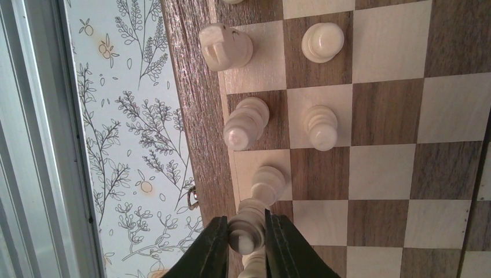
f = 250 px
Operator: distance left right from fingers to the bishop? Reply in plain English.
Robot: Just about 0.3cm to the left.
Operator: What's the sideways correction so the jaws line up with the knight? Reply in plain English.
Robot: Roughly 1.0cm to the left for the knight.
